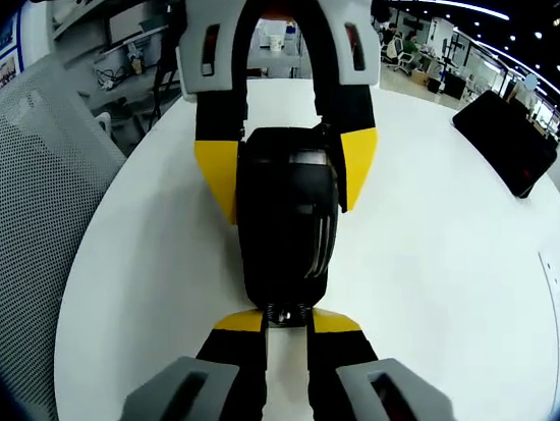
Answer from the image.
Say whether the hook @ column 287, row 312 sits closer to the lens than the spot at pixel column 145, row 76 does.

Yes.

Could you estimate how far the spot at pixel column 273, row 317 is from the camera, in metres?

Around 0.110 m.

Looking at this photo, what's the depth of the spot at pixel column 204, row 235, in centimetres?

Around 16.1 cm.

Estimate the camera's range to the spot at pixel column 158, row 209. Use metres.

Around 0.177 m.

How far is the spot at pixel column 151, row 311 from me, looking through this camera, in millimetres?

Around 120 mm.

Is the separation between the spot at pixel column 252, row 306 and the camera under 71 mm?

No.

